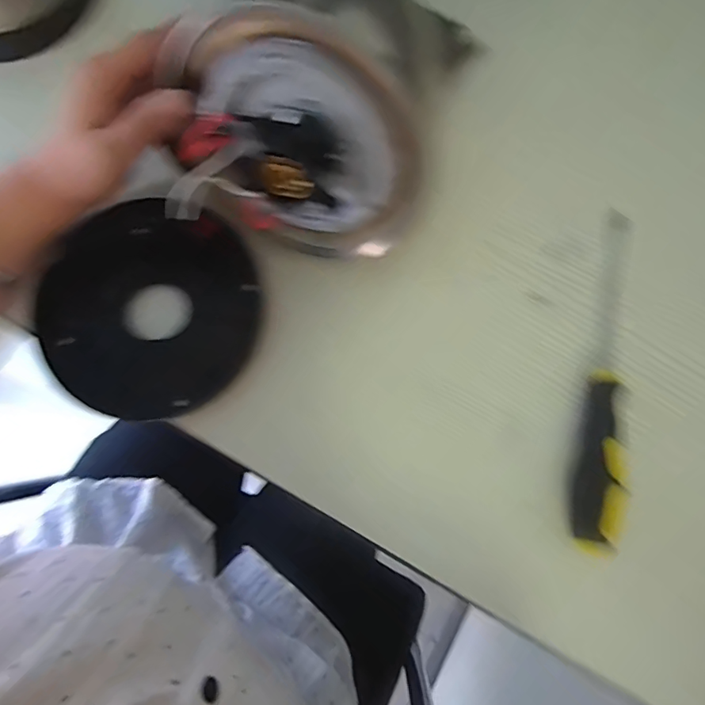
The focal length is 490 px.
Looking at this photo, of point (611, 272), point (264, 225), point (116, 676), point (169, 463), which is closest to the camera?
point (116, 676)

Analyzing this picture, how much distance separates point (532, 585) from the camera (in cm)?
29.9

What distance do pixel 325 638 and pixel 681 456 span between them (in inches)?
14.02

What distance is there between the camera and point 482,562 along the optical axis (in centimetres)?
30.5

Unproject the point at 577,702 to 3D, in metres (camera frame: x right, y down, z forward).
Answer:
(0.226, 0.352, 0.493)

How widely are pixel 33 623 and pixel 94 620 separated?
0.080 ft

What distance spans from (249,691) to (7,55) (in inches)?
17.91

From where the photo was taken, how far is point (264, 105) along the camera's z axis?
0.248m

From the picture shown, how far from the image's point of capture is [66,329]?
1.053 ft

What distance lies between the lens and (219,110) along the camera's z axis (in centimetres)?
25.5

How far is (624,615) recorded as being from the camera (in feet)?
1.069

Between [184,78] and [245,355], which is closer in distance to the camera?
[184,78]

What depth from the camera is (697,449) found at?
0.345 metres

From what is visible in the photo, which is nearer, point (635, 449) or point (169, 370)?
point (169, 370)

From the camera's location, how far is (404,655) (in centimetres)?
56.7

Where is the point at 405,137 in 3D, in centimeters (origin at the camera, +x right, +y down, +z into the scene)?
(2.5, -10.1, 23.1)

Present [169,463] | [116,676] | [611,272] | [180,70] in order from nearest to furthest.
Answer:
[116,676]
[180,70]
[611,272]
[169,463]

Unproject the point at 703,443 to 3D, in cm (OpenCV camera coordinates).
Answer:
(24.7, 6.4, 34.5)

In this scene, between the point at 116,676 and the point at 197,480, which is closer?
the point at 116,676

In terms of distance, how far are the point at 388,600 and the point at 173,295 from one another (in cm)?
42.2

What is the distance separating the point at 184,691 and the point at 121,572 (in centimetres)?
6.8

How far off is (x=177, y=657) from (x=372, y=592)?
0.346 m

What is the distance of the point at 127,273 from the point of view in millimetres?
332
